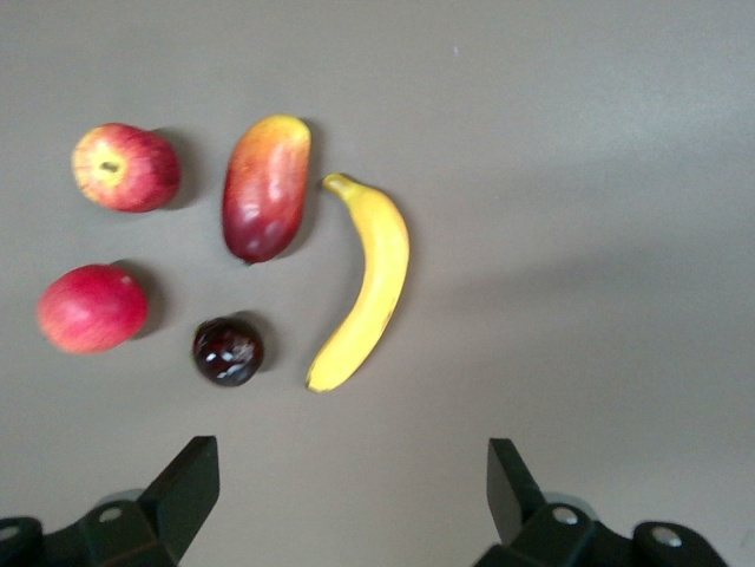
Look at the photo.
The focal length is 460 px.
the dark plum @ (229, 351) horizontal offset from tool tip ... left by 0.12m
pre-approach gripper alignment for the apple @ (125, 167) ... left by 0.18m; up by 0.14m
fingertip-to-banana @ (367, 284) distance ... 0.23m
the apple @ (125, 167) distance along gripper axis ... 0.19m
forward distance from the fingertips along the gripper's pointing direction to the dark plum @ (229, 351) ... 0.21m
